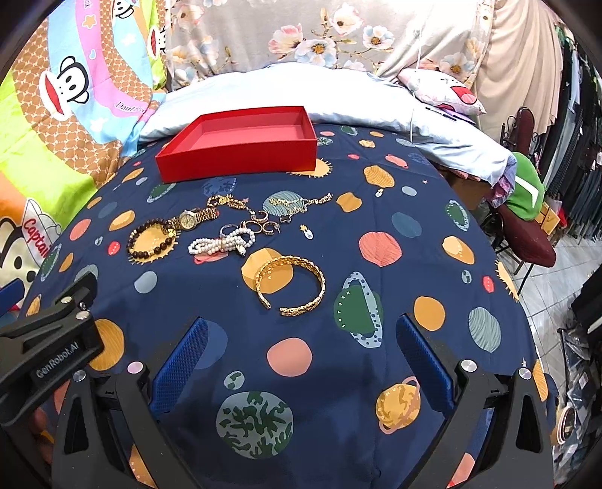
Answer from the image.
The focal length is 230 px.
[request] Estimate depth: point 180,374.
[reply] roughly 7.8 centimetres
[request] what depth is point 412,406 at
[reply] roughly 12.7 centimetres
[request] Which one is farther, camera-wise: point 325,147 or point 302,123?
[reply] point 302,123
